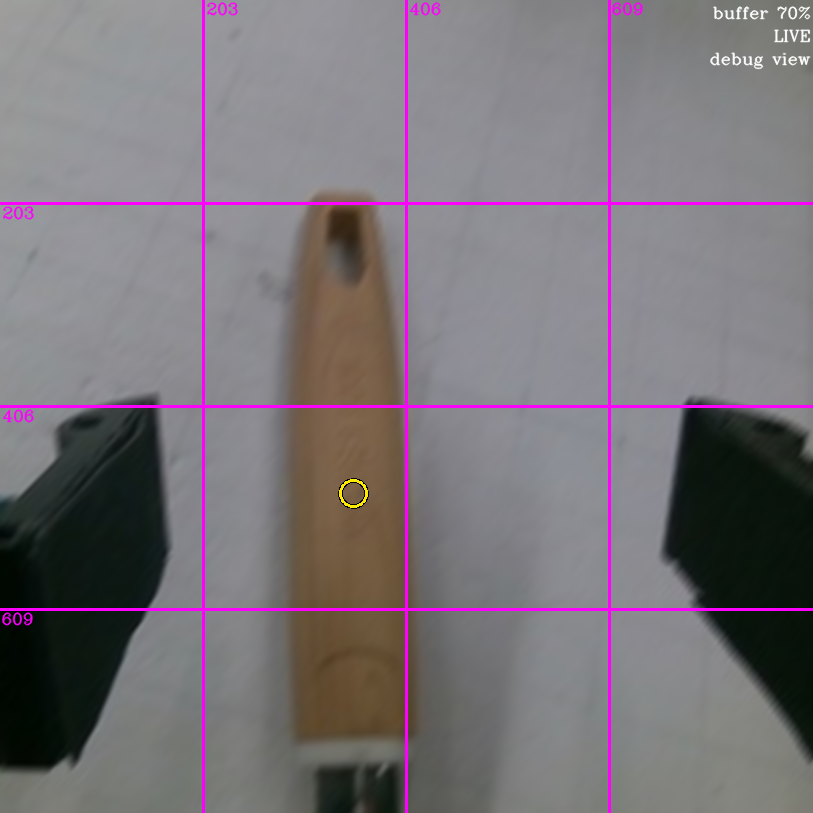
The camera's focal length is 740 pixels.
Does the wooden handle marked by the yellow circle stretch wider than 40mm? no
